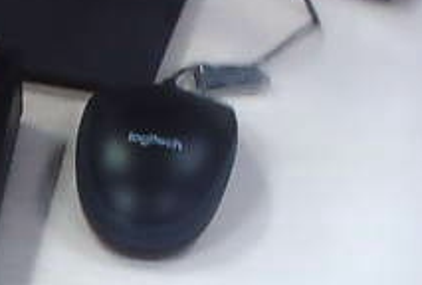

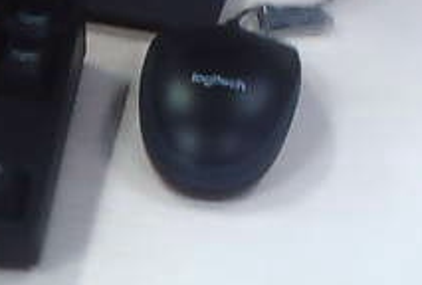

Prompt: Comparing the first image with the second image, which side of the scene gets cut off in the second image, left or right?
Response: Right.

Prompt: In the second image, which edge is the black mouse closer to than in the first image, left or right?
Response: Right.

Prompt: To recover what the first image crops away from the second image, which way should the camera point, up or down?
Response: Down.

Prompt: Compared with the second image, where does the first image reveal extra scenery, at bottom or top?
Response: Top.

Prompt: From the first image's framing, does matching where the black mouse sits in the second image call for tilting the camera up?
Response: No.

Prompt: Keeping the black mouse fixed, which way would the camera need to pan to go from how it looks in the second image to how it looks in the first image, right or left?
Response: Right.

